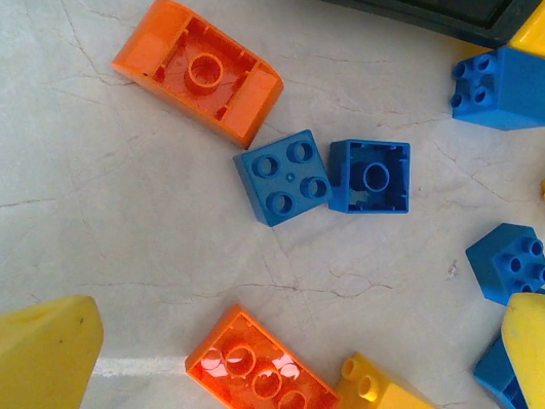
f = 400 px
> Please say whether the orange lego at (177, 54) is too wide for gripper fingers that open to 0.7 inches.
yes
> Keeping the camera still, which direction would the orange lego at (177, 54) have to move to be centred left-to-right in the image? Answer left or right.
right
